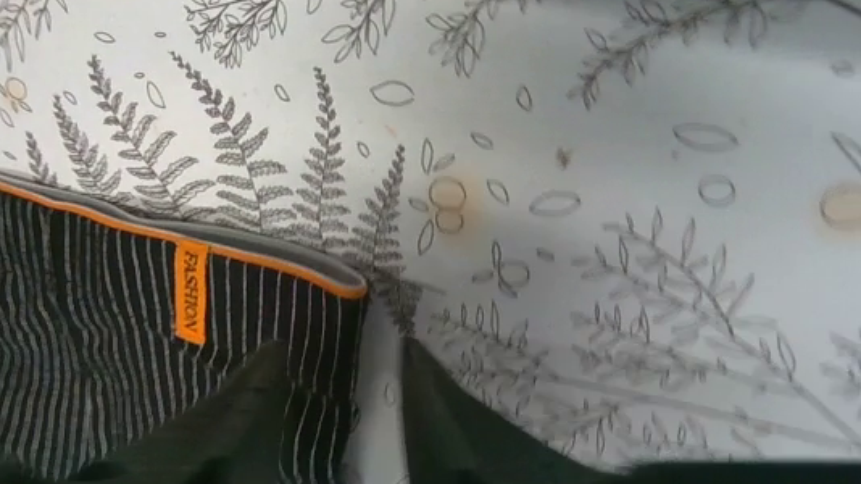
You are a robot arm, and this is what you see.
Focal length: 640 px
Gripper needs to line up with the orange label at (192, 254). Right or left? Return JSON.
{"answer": "left"}
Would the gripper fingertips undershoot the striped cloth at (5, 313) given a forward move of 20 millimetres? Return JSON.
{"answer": true}
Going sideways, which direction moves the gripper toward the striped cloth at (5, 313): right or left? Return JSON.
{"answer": "left"}
